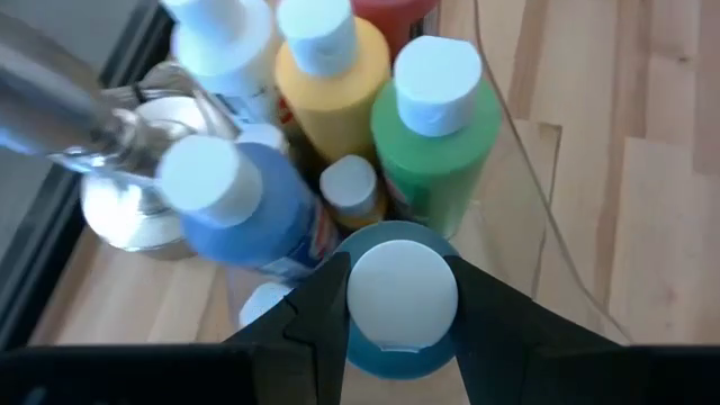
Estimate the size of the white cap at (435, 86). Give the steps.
Real span ≈ 3.2 cm
Edge pixels: (427, 135), (443, 38)
Span in the image = sqrt((443 - 427)^2 + (135 - 38)^2) = 98 px
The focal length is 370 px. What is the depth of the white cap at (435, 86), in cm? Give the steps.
Distance from the camera = focal length * real span / span in the image = 370 * 3.2 / 98 = 12.1 cm
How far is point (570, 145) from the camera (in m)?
0.273
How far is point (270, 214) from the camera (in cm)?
13.4
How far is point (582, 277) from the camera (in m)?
0.245
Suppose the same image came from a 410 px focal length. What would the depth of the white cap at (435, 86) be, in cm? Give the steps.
Distance from the camera = focal length * real span / span in the image = 410 * 3.2 / 98 = 13.4 cm
